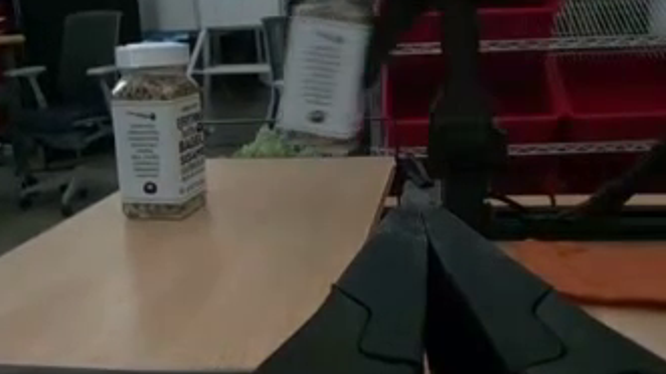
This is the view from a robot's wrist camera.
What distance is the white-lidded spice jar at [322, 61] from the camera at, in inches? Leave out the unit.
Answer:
14
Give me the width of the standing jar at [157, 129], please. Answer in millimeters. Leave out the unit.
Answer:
52
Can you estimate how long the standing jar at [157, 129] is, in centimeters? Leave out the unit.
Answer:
11
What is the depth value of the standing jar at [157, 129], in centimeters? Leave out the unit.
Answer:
39
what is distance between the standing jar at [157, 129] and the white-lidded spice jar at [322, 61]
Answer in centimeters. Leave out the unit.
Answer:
11
